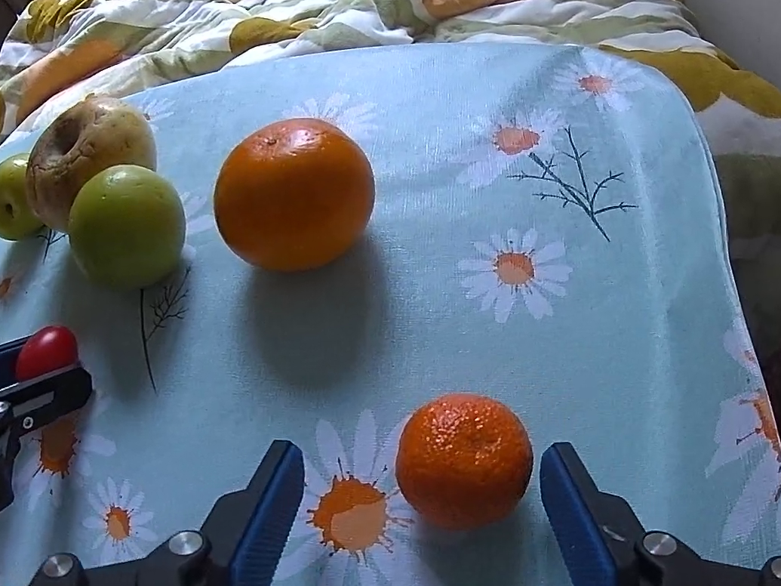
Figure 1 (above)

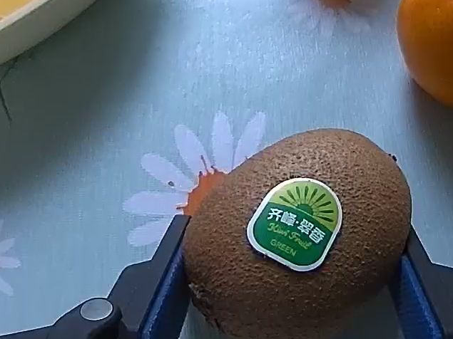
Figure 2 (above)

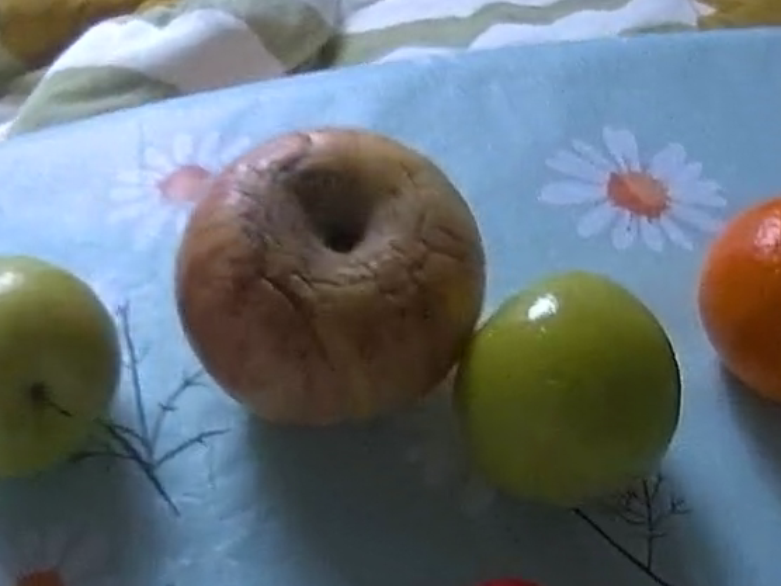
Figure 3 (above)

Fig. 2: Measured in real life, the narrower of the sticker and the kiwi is the sticker.
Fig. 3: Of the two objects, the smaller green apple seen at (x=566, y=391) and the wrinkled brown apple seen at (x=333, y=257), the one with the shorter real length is the smaller green apple.
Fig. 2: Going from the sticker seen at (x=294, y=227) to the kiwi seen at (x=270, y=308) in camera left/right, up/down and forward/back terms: 5mm left, 17mm down and 4mm back.
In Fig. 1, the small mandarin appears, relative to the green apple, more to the right.
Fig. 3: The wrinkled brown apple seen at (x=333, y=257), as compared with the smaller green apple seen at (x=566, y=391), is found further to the left in the image.
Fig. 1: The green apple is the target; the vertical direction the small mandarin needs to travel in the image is up.
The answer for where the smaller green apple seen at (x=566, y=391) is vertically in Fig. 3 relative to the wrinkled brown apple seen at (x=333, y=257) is down.
